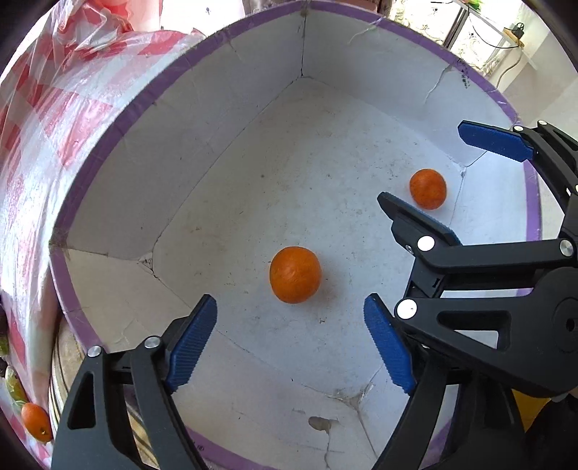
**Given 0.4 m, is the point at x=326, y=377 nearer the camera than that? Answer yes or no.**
yes

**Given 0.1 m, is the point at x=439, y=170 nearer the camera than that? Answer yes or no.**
no

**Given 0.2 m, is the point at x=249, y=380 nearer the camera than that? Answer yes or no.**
yes

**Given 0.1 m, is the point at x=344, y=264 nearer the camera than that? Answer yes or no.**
no

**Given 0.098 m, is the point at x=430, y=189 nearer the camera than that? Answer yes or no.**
no

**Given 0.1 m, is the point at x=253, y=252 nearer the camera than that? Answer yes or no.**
no

